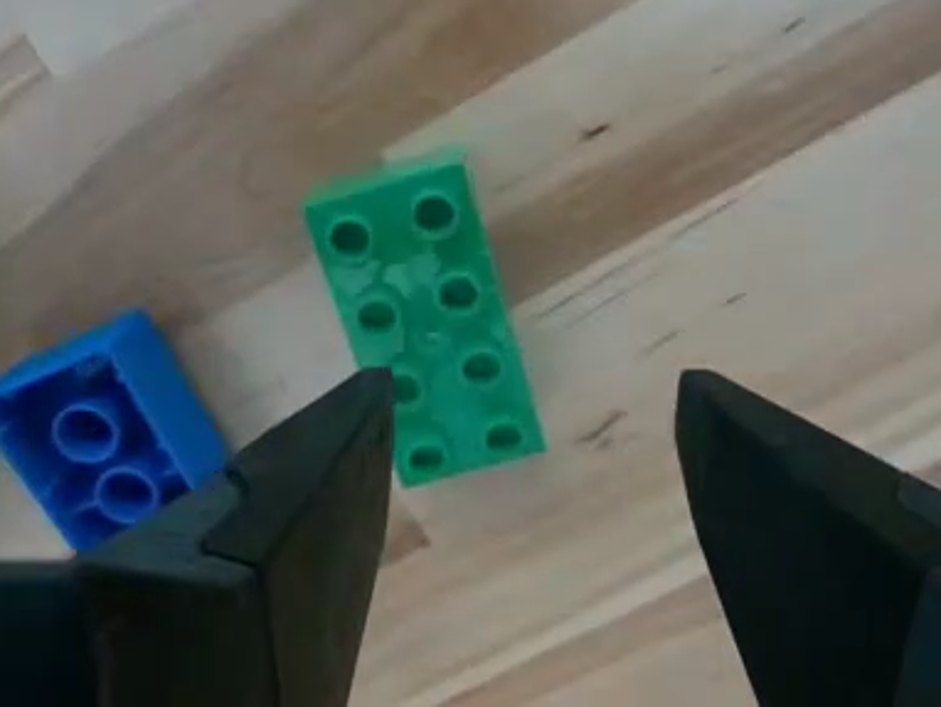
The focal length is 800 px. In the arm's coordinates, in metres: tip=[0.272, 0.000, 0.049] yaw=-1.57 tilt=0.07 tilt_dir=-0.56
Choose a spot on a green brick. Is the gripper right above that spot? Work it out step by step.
Green brick: at (424, 316)
Spot straight below the gripper: (513, 278)
Error right in the picture: about -0.018 m
Error up in the picture: about -0.002 m
Picture right, in the arm's axes = (cos(yaw), sin(yaw)) = (cos(-1.57), sin(-1.57)) = (0.001, -1.000)
Picture up, in the arm's axes = (-sin(yaw), cos(yaw)) = (1.000, 0.001)
Move = error right * picture right + error up * picture up = -0.018 * (0.001, -1.000) + (-0.002) * (1.000, 0.001) = (-0.002, 0.018) m
Goal = tip + move = (0.272, 0.000) + (-0.002, 0.018) = (0.270, 0.018) m
Length of the move = sqrt((-0.002)^2 + 0.018^2) = 0.018 m
Lined up (within 0.02 m)? 0.018 < 0.02, so yes
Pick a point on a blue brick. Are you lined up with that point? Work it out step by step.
Blue brick: at (99, 429)
Spot straight below the gripper: (513, 278)
Error right in the picture: about -0.084 m
Error up in the picture: about -0.026 m
Picture right, in the arm's axes = (cos(yaw), sin(yaw)) = (cos(-1.57), sin(-1.57)) = (0.001, -1.000)
Picture up, in the arm's axes = (-sin(yaw), cos(yaw)) = (1.000, 0.001)
Move = error right * picture right + error up * picture up = -0.084 * (0.001, -1.000) + (-0.026) * (1.000, 0.001) = (-0.026, 0.084) m
Goal = tip + move = (0.272, 0.000) + (-0.026, 0.084) = (0.246, 0.084) m
Length of the move = sqrt((-0.026)^2 + 0.084^2) = 0.088 m
Lined up (within 0.02 m)? 0.088 >= 0.02, so no
